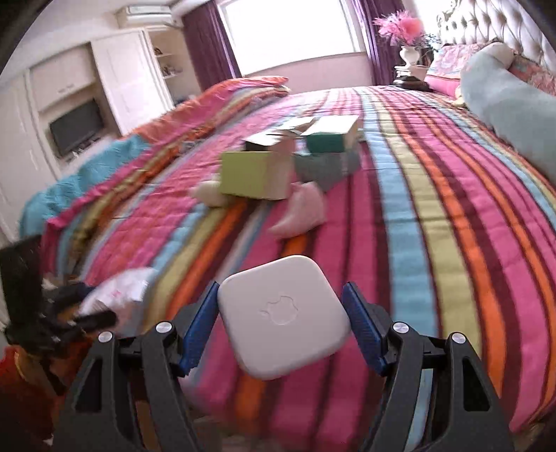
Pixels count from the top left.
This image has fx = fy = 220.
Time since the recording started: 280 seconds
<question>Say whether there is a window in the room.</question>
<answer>Yes, there is a window in the room.</answer>
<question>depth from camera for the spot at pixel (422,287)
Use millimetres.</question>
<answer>Maybe 131 millimetres.</answer>
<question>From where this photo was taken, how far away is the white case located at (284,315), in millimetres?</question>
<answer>Roughly 95 millimetres.</answer>
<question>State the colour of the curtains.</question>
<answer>The curtains are purple.</answer>
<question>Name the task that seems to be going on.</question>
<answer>Picking up items from a bed</answer>
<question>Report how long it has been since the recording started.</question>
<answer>280 seconds</answer>
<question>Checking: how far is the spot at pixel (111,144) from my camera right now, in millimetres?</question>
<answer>549 millimetres from the camera.</answer>
